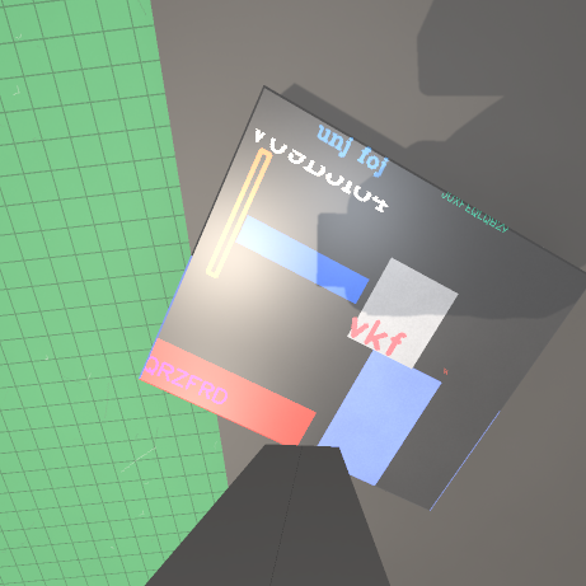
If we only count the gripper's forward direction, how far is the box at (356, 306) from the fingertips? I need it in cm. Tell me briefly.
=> Along the tool axis, the box at (356, 306) sits beyond the tool tip by 9.2 cm.
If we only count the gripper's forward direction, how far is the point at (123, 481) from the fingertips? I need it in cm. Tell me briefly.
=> Along the tool axis, the point at (123, 481) sits beyond the tool tip by 12.5 cm.
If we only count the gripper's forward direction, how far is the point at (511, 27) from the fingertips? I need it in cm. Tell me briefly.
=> Along the tool axis, the point at (511, 27) sits beyond the tool tip by 12.1 cm.
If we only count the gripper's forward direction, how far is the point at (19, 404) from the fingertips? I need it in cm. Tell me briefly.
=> Along the tool axis, the point at (19, 404) sits beyond the tool tip by 12.3 cm.
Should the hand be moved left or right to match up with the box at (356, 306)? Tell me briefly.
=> The box at (356, 306) lies to the gripper's right.
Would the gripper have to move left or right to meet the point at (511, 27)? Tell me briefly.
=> The point at (511, 27) lies to the gripper's right.
